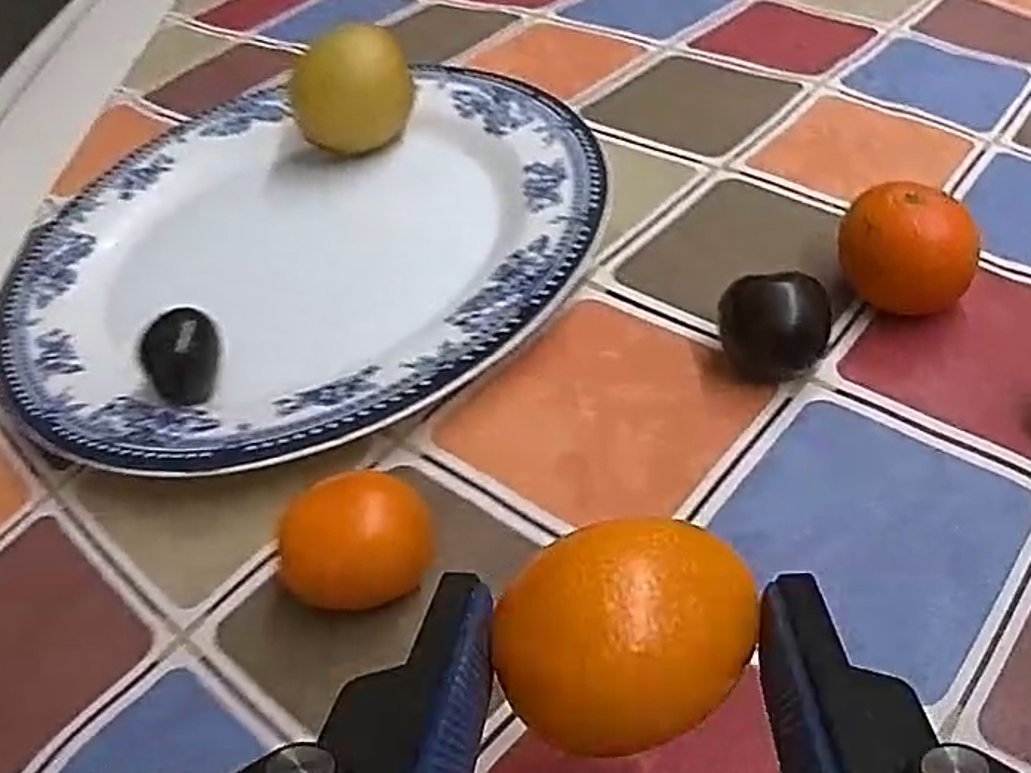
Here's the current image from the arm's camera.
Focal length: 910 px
Input: Is the x-value of the yellow-green fruit @ (353, 88) larger than that of the small dark fruit @ (182, 351) in the image?
Output: yes
Input: If this image were mirrored left-to-right, would the small dark fruit @ (182, 351) then be to the right or left of the yellow-green fruit @ (353, 88)?
Output: right
